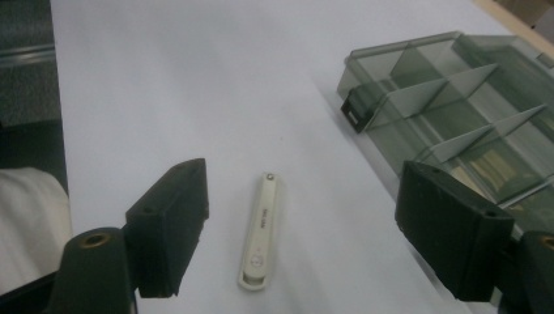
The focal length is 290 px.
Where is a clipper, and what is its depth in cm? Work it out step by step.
Pixel: (261, 232)
Edges: (252, 290), (273, 174)
Apparent size = √((273 − 252)² + (290 − 174)²) = 118 px
Real size ≈ 7.0 cm
Distance = focal length × real size / apparent size = 290 × 7.0 / 118 = 17.2 cm
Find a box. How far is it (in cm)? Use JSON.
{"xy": [457, 111], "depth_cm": 21.9}
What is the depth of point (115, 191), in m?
0.176
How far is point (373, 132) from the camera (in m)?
0.221
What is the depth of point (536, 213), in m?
0.195
